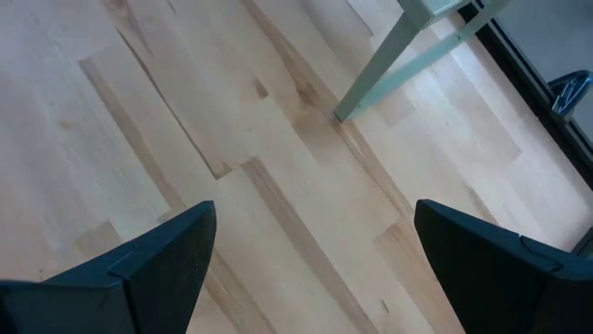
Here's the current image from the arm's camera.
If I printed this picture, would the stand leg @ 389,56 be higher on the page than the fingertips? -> yes
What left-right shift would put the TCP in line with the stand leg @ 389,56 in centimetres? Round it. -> 5 right
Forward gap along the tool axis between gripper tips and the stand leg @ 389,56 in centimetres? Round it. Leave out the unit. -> 12
